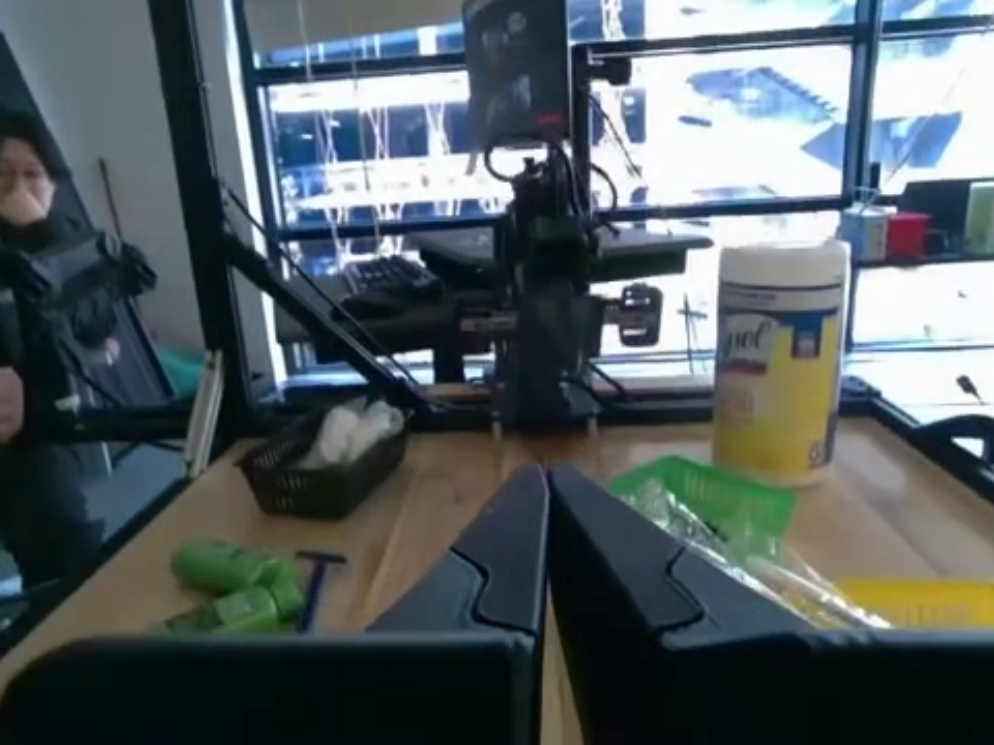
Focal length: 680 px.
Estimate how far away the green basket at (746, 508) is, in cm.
49.6
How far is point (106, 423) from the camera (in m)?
0.83
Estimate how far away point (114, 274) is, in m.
0.90
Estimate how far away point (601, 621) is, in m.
0.07
